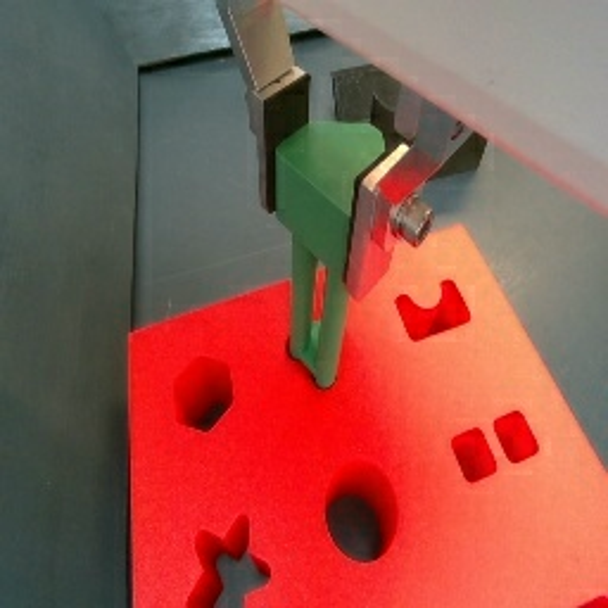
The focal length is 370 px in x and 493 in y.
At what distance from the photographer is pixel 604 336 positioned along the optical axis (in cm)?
27.6

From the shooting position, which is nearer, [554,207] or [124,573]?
[124,573]

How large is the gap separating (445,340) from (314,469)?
0.315ft

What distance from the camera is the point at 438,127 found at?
0.331ft

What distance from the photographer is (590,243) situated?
1.039 feet

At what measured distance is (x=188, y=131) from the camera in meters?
0.39

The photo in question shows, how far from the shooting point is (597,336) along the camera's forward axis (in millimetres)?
276

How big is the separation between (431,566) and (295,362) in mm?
100

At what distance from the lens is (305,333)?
197 mm

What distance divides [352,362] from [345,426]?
29 mm

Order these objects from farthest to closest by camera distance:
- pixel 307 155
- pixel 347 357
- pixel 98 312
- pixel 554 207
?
pixel 554 207
pixel 98 312
pixel 347 357
pixel 307 155

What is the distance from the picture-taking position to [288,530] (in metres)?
0.17

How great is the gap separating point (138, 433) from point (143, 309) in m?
0.11

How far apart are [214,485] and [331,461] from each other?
5.9 centimetres

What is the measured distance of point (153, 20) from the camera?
0.43 metres

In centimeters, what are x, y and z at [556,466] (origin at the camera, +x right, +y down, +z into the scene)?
(13.1, 6.0, 18.5)

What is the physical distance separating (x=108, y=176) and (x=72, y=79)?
0.08 metres

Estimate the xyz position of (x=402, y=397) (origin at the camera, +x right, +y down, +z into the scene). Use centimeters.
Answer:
(5.8, 3.7, 20.3)

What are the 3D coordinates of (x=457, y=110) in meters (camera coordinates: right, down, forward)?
(0.030, -0.027, 0.069)

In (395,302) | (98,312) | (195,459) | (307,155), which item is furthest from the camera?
(98,312)

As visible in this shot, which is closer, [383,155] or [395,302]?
[383,155]

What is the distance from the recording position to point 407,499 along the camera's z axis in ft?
0.59

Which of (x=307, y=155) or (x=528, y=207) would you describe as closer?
(x=307, y=155)
